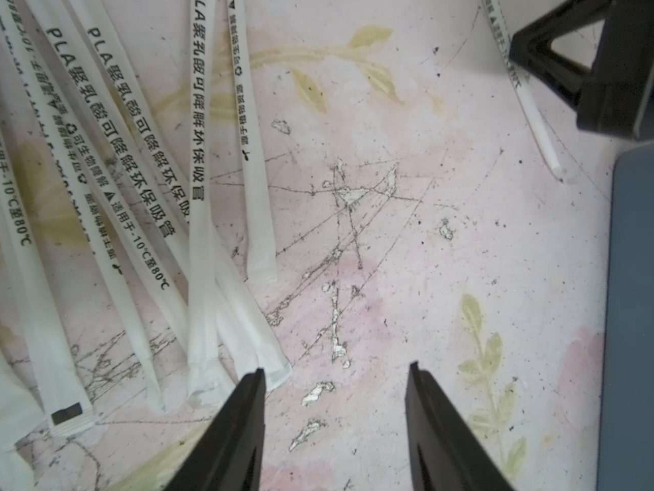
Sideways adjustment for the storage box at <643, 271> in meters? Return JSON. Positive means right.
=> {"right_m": 0.203}
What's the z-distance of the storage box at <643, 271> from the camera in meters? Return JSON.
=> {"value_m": 0.227}
